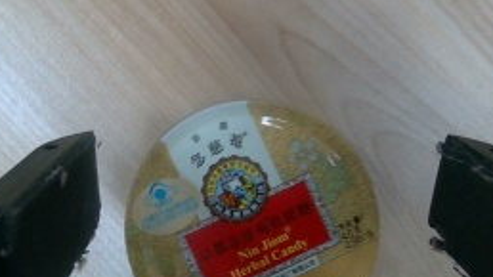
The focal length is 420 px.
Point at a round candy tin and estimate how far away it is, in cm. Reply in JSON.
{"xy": [253, 218], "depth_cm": 11.4}
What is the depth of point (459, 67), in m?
0.139
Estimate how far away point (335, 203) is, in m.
0.114
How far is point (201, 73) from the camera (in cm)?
13.8
